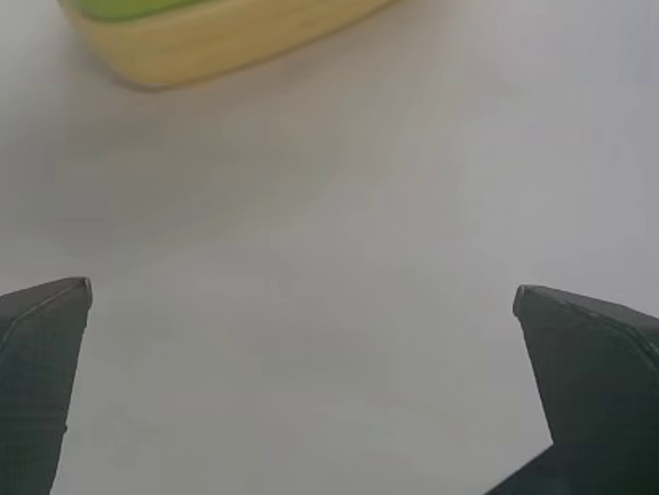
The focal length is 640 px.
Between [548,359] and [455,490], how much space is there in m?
0.073

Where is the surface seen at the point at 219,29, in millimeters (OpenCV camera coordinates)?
(-31, -62, 178)

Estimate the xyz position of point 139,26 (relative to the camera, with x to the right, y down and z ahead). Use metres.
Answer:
(-0.051, -0.060, 0.167)

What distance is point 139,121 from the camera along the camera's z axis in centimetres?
20.7

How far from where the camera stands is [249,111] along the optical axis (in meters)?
0.207

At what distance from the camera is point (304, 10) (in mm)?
185

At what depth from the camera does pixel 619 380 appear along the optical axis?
76 mm

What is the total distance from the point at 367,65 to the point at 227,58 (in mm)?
47

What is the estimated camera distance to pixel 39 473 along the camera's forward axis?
2.90 inches

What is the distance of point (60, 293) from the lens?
0.279 ft

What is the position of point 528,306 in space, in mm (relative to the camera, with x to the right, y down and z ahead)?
(30, 9, 102)

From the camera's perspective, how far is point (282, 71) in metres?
0.214

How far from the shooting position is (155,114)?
0.683 ft

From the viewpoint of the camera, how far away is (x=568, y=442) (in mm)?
87
